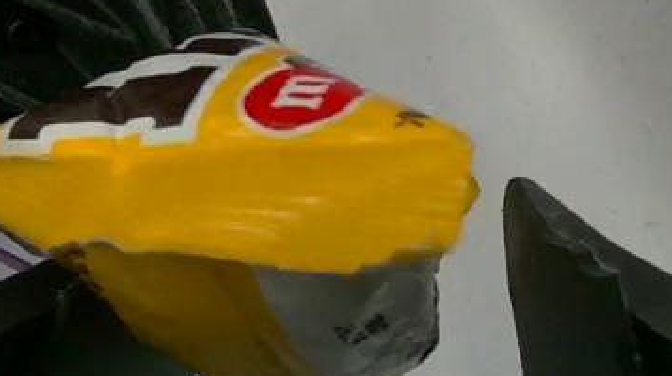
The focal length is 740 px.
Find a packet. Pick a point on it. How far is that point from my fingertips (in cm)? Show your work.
Where the fingertips would meet: at (364, 194), depth ≈ 14.9 cm
Packet: at (264, 213), depth ≈ 7.2 cm
Ahead = object depth - fingertip depth = 7.2 - 14.9 = -7.7 cm
Right of the fingertips ≈ -0.7 cm
Down from the fingertips ≈ -0.7 cm
Distance = √(ahead² + right² + down²) = √((-7.7)² + (-0.7)² + (-0.7)²) = 7.8 cm
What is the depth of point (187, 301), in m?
0.080
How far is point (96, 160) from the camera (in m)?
0.075
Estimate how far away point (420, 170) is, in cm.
7.3
